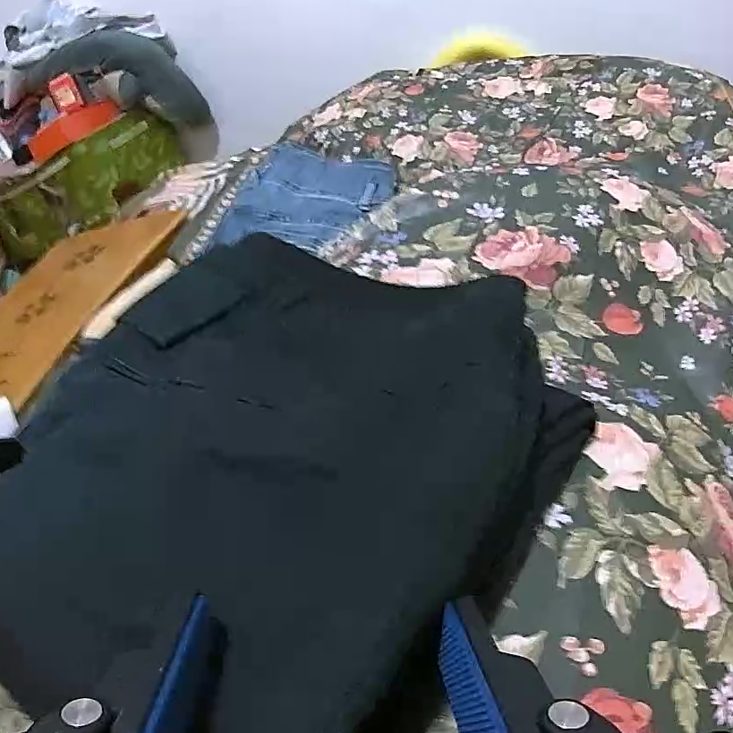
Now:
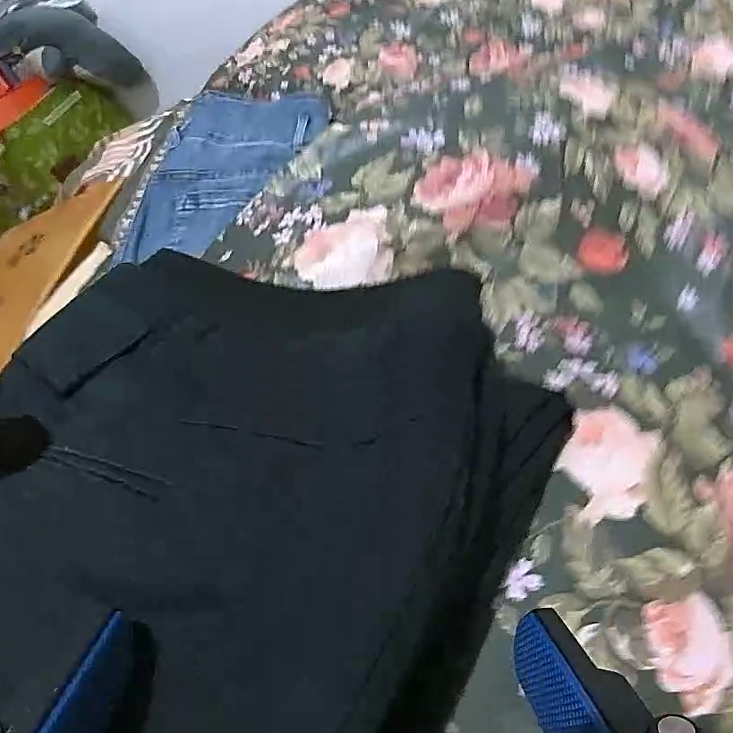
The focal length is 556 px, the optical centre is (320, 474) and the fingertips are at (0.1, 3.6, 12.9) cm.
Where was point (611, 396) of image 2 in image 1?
[623, 416]
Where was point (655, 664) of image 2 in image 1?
[658, 584]
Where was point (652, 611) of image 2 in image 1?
[654, 551]
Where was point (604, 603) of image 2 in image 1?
[618, 539]
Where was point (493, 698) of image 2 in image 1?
[539, 589]
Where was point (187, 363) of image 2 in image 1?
[278, 327]
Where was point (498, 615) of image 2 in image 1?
[539, 535]
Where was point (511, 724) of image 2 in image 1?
[556, 608]
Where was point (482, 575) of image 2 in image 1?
[525, 514]
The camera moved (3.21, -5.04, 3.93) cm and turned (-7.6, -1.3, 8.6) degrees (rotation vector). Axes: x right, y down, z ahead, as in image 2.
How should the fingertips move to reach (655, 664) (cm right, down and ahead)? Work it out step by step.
Match in image 1: (658, 584)
Lens distortion: too large to triangulate
Depth: about 11.9 cm
Right of the camera: about 8.7 cm
Down from the camera: about 4.9 cm
Offset = (right, down, depth) - fingertips = (8.7, 4.9, 11.9) - (0.1, 3.6, 12.9) = (8.6, 1.3, -1.0) cm
Between the fingers? no
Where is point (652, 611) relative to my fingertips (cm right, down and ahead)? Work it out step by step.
Match in image 1: (654, 551)
Lens distortion: too large to triangulate
Depth: about 12.8 cm
Right of the camera: about 9.0 cm
Down from the camera: about 3.7 cm
Offset = (right, down, depth) - fingertips = (9.0, 3.7, 12.8) - (0.1, 3.6, 12.9) = (8.9, 0.1, -0.1) cm
Between the fingers? no
